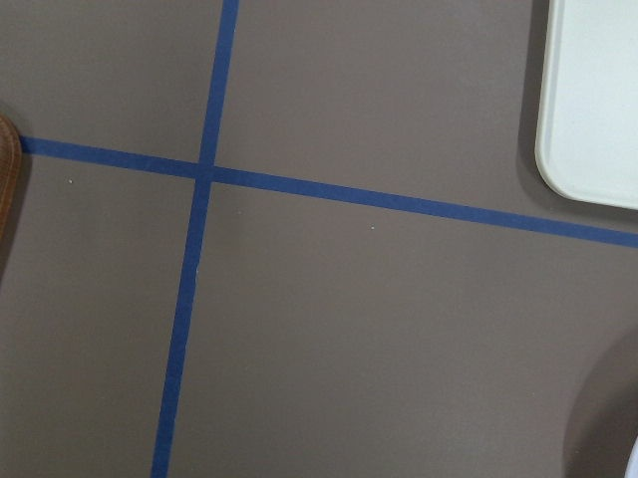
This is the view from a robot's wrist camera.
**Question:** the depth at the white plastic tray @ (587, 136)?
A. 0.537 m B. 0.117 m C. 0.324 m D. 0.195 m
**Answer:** C. 0.324 m

